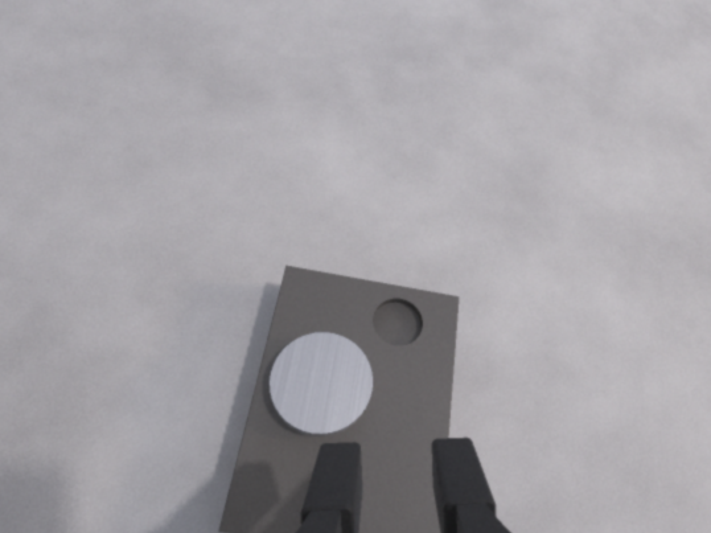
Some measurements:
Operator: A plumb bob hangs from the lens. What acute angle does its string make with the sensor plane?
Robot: 63°
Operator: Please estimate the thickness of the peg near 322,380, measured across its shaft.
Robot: 36 millimetres
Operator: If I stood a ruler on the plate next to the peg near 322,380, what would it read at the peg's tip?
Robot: 7 millimetres
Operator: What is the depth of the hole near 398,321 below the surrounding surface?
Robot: 4 millimetres
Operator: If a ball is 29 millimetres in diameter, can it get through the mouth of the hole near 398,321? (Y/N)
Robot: N
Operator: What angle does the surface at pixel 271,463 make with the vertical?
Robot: 90°
